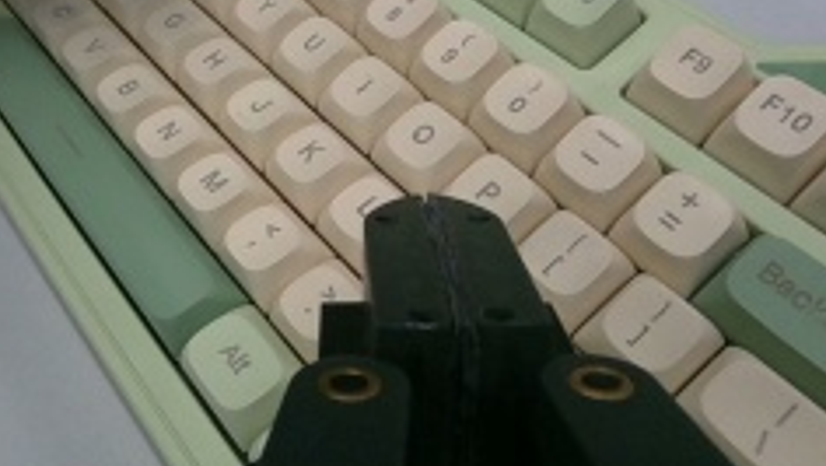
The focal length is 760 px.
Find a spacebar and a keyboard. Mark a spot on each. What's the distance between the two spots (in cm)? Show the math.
Spacebar: at (183, 289), depth ≈ 14.8 cm
Keyboard: at (341, 43), depth ≈ 17.2 cm
Difference in the image plane ≈ 6.1 cm
Depth difference = 17.2 - 14.8 = 2.4 cm
Total distance = √(difference in the image plane² + depth difference²) = √(6.1² + 2.4²) = 6.6 cm
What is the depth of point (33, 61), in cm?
19.2
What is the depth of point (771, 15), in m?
0.197
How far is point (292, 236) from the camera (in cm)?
14.9
